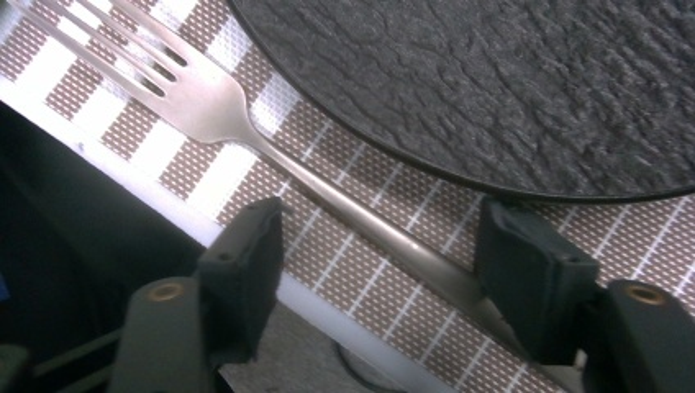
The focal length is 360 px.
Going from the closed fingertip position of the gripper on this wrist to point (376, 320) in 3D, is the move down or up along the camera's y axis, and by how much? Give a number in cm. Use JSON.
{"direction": "down", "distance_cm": 3.1}

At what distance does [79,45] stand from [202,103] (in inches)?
1.77

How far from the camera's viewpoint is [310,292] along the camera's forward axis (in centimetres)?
10.9

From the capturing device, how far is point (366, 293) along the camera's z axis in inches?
4.26

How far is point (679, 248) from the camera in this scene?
106mm

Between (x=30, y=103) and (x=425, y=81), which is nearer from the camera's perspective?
(x=425, y=81)

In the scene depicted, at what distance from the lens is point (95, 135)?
0.113 metres

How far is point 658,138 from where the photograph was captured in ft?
0.289

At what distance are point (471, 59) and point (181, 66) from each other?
8.7cm

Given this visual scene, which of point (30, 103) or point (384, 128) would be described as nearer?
point (384, 128)

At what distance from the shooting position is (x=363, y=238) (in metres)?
0.109

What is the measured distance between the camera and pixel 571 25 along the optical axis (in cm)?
9.7

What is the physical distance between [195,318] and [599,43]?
0.118 meters

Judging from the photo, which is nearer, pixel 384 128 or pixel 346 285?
pixel 384 128

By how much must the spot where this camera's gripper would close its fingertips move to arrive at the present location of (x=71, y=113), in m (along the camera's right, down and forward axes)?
(-0.097, -0.033, 0.001)

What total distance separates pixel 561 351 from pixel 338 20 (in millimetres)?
91

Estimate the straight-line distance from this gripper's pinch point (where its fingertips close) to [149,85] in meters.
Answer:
0.083

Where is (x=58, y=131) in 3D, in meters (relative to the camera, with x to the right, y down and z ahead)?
(-0.093, -0.021, 0.113)

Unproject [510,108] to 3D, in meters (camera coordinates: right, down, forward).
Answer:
(0.042, -0.023, 0.092)

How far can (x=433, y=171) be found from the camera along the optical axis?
0.087 meters

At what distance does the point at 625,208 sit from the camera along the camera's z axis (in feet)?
0.351

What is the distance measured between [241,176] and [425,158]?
57 mm

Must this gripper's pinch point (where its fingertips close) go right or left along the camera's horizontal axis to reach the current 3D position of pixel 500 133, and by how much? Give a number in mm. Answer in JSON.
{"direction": "right", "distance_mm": 30}

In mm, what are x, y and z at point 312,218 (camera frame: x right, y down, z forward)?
(-11, 7, 110)

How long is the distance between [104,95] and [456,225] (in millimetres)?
118

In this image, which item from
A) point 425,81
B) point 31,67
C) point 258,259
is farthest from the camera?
point 31,67

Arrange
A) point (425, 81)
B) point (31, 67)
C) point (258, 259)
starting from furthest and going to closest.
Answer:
point (31, 67) > point (425, 81) > point (258, 259)
